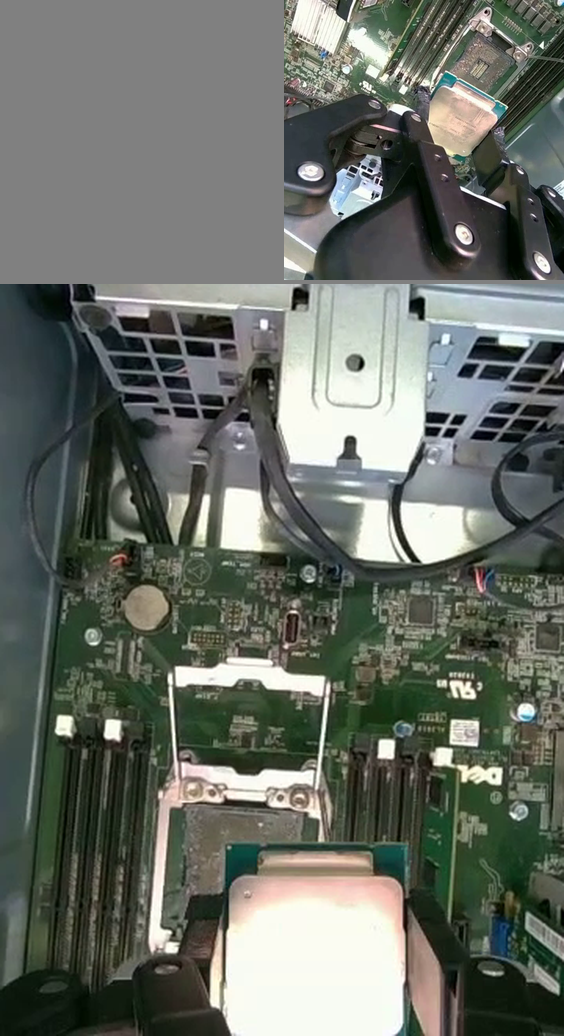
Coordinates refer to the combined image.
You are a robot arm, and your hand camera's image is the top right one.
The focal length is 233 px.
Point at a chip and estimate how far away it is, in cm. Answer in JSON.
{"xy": [462, 119], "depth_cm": 14.8}
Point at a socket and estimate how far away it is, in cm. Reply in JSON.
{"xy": [485, 58], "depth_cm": 24.1}
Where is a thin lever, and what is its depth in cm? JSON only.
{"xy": [555, 59], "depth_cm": 23.2}
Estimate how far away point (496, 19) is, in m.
0.221
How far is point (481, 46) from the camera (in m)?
0.234
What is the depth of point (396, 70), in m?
0.248
